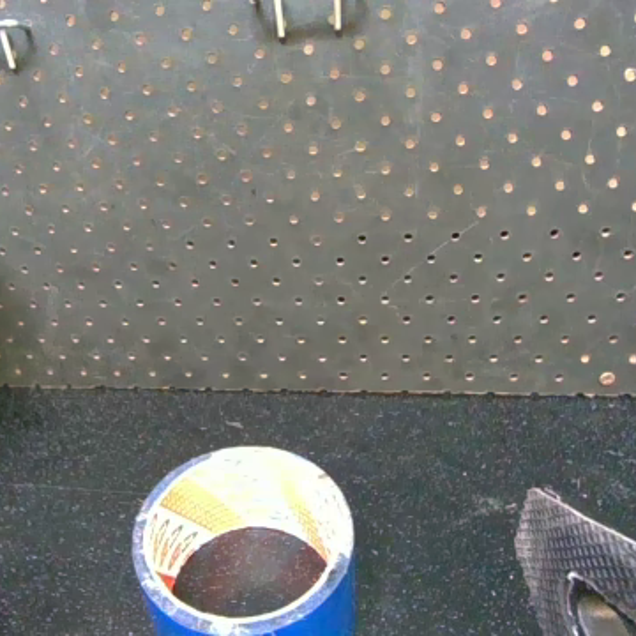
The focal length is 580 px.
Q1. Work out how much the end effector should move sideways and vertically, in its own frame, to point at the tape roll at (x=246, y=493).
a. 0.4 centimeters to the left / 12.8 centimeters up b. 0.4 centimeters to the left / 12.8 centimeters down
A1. b.

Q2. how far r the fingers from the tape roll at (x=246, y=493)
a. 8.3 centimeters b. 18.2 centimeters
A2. b.

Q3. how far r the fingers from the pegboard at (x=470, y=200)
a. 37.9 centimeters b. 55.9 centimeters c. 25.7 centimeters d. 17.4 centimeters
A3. c.

